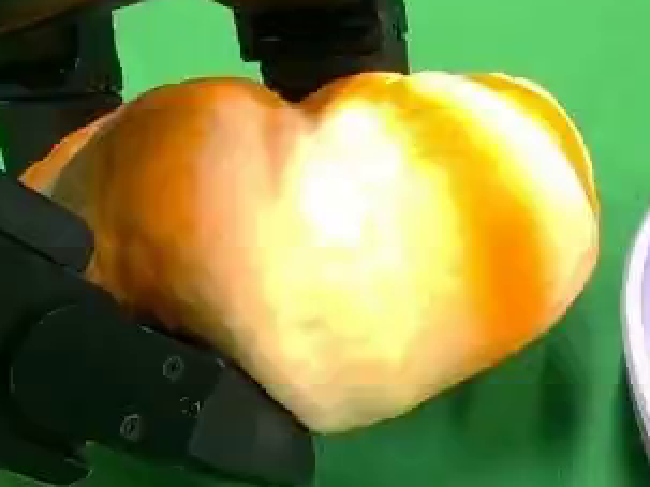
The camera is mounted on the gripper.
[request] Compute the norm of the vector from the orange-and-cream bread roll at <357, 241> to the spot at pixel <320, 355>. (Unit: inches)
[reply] 0.6 in
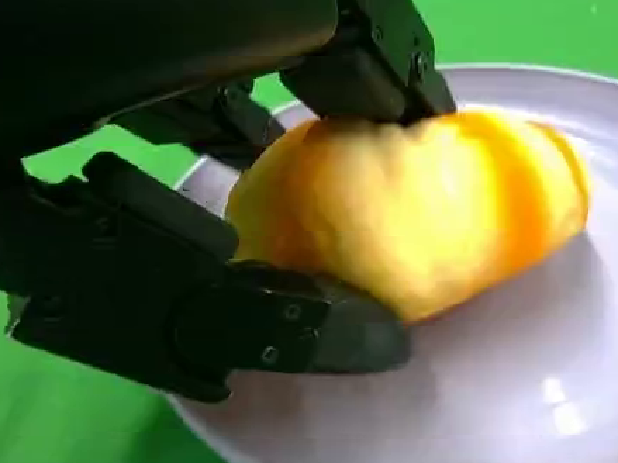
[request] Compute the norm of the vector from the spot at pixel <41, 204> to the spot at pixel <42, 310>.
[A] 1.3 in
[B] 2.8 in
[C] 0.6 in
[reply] [C]
